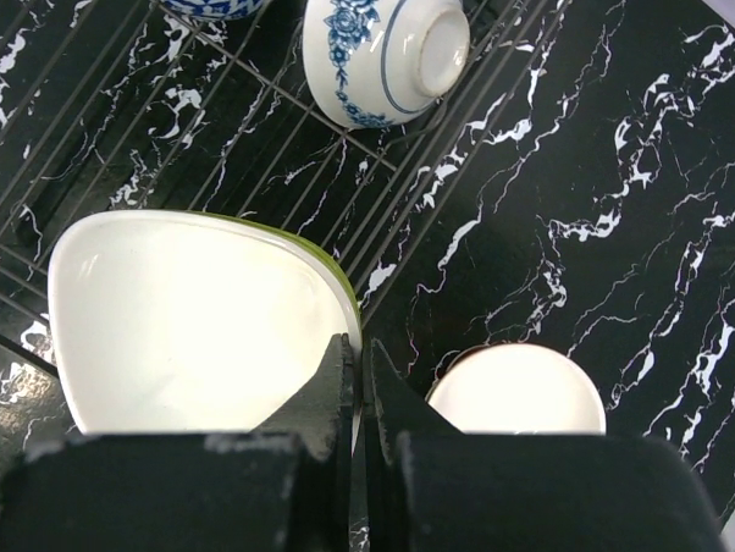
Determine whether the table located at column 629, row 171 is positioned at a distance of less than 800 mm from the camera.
Yes
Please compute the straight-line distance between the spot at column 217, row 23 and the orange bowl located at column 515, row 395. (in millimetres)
334 mm
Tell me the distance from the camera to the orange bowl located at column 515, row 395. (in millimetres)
304 mm
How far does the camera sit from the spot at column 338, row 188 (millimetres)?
364 mm
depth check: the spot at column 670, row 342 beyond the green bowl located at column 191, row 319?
Yes
